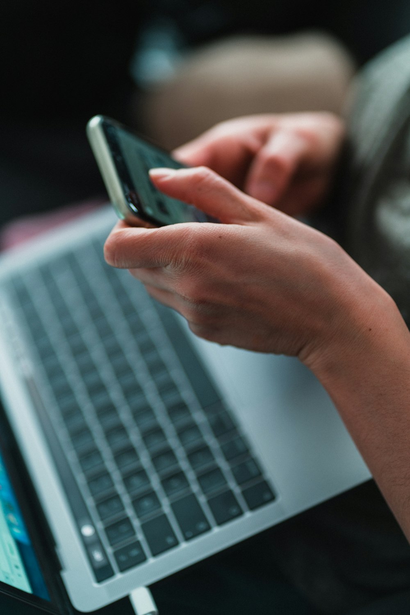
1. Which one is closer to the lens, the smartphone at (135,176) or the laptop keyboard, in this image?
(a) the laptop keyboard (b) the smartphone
b
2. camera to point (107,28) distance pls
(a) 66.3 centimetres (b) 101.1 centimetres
a
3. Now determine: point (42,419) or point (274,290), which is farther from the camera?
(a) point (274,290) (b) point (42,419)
b
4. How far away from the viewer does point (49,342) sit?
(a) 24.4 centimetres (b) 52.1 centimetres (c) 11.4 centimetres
b
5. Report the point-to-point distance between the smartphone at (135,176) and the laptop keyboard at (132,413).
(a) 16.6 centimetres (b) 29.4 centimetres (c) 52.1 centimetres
a
